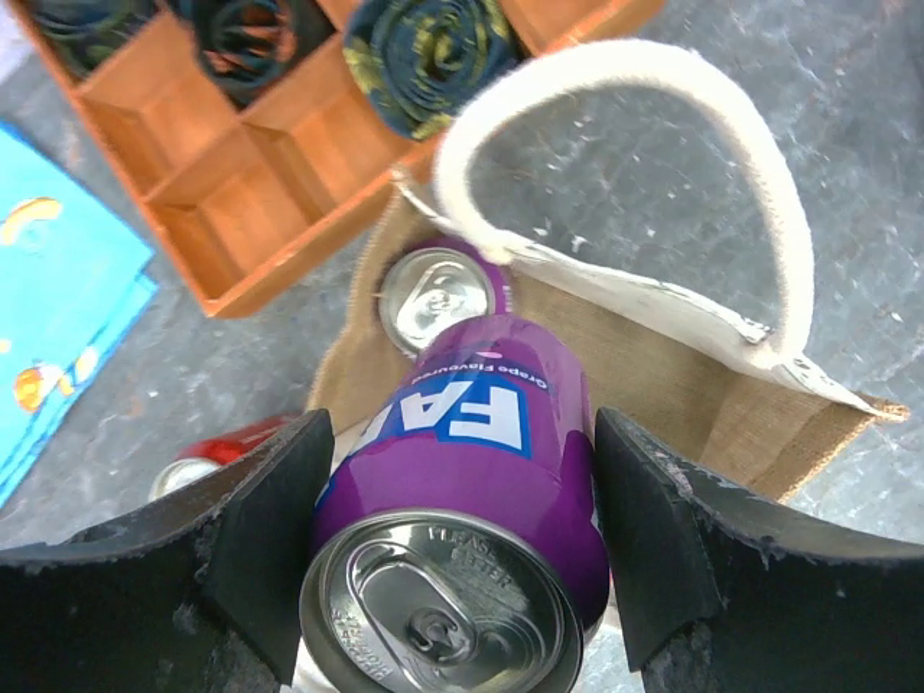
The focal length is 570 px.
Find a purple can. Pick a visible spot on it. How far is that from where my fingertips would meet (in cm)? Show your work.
Where the fingertips would meet: at (461, 418), depth ≈ 14.9 cm
Purple can: at (459, 569), depth ≈ 9.9 cm
Ahead = object depth − fingertip depth = 9.9 − 14.9 = -5.0 cm
Right of the fingertips ≈ 0.0 cm
Down from the fingertips ≈ 2.1 cm
Distance = √(ahead² + right² + down²) = √((-5.0)² + 0.0² + 2.1²) = 5.4 cm
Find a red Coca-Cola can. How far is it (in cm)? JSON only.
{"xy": [199, 458], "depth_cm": 29.7}
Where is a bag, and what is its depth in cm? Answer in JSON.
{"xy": [724, 386], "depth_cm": 35.3}
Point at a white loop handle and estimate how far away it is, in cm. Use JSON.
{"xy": [674, 71], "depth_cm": 12.5}
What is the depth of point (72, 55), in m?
0.369
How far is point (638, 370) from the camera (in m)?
0.363
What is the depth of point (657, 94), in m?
0.352
